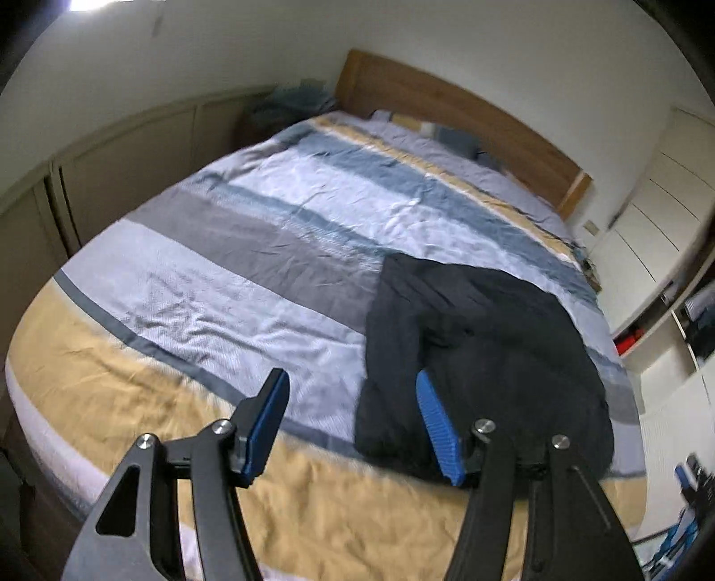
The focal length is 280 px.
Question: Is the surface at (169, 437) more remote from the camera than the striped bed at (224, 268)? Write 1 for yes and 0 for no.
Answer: 0

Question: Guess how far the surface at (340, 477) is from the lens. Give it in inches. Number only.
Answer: 11.5

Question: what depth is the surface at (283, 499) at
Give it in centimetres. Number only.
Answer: 25.4

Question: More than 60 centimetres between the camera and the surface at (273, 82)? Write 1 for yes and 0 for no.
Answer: 1

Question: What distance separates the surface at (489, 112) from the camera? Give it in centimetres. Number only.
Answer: 128.1

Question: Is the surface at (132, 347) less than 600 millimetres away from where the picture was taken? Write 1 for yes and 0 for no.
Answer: 1

